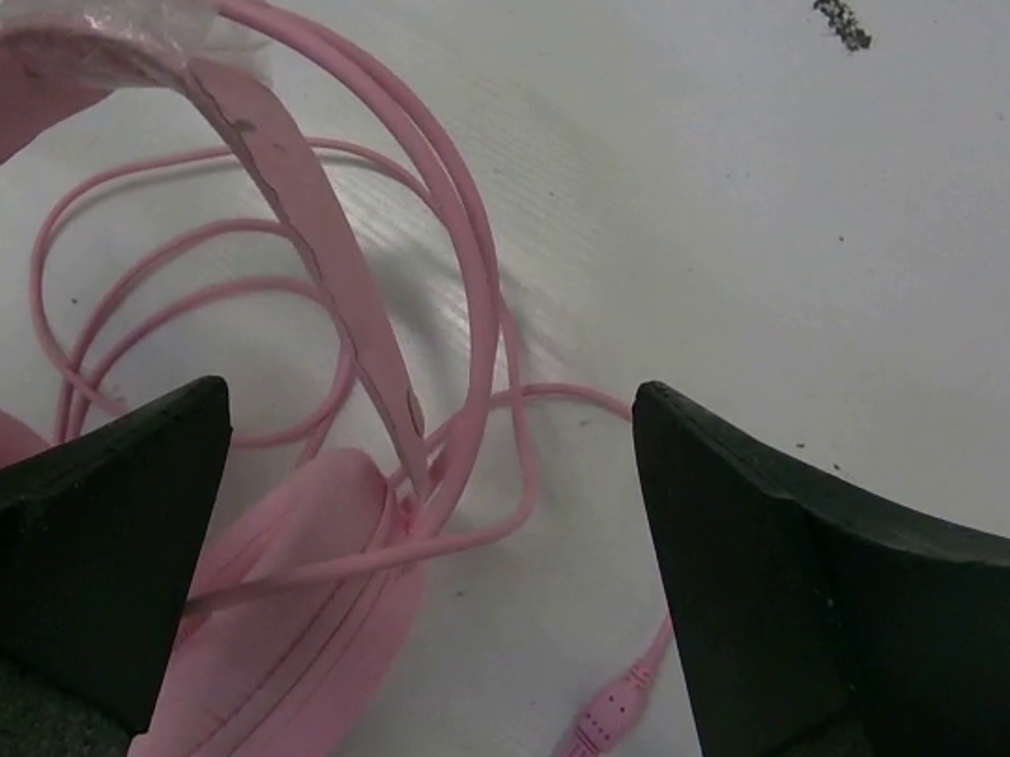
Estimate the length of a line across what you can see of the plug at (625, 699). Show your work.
Physical size ≈ 1.6 cm
Edges: (608, 684), (643, 715)
Size in pixels = √((643 − 608)² + (715 − 684)²) = 47 px
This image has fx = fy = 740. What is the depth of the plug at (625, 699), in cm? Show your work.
Depth = focal length × physical size / size in pixels = 740 × 1.6 / 47 = 25.2 cm
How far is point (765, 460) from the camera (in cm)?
10.0
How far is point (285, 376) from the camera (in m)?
0.299
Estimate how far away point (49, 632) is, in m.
0.085
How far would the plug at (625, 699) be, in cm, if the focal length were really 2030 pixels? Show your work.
Depth = focal length × physical size / size in pixels = 2030 × 1.6 / 47 = 69.1 cm
